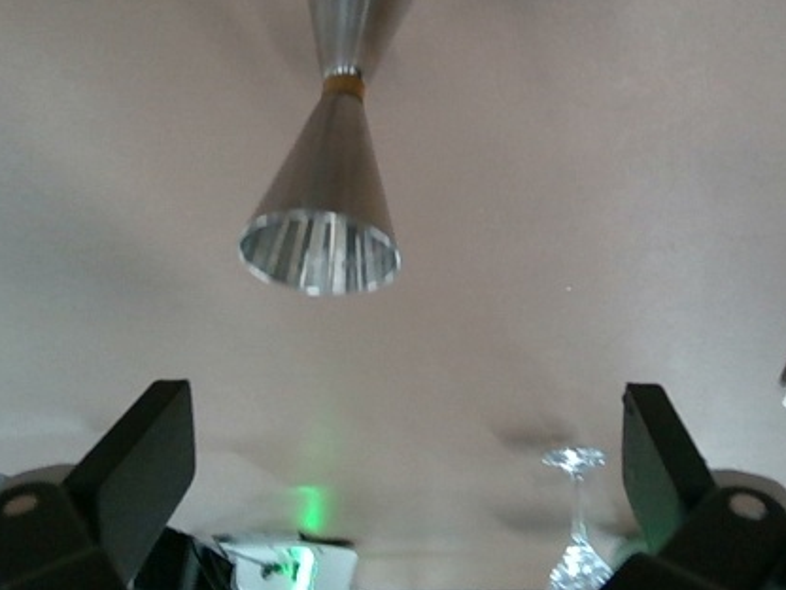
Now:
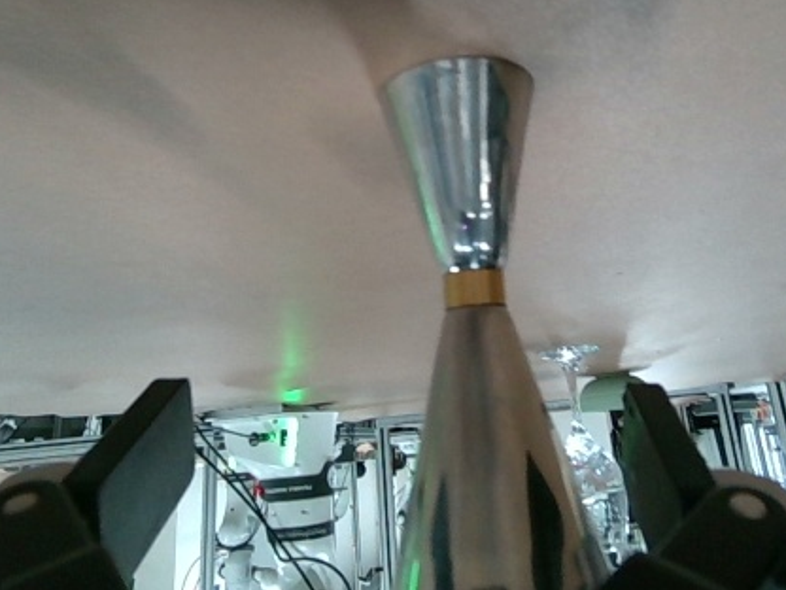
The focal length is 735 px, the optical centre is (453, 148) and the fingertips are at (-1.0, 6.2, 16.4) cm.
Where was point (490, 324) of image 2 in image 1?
[344, 106]
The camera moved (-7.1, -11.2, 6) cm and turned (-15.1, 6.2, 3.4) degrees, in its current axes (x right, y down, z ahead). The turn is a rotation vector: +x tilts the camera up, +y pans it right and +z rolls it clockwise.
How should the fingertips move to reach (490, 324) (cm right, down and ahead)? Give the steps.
Match in image 1: (344, 106)
Lens distortion: small
With the camera's turn undone = (344, 106) rotated by (15.1, -6.2, -3.4) degrees = (244, -90)
Disparity in y = -90 − 324 = -414 px
Pixels from centre = -90 − 148 = -238 px
Depth = (focal length × move down − pixels from centre × move ahead) / disparity = (735 × (-11.2) − (-238) × 6) / (-414) = (-8232 − (-1428)) / (-414) = -6804 / (-414) = 16.4 cm
Right of the camera = (x − centre x) × depth / focal length = (490 − 453) × 16.4 / 735 = 0.8 cm
Down from the camera = (y − centre y) × depth / focal length = (324 − 148) × 16.4 / 735 = 3.9 cm
Offset = (right, down, depth) − fingertips = (0.8, 3.9, 16.4) − (-1.0, 6.2, 16.4) = (1.8, -2.3, 0.0) cm
Between the fingers? no
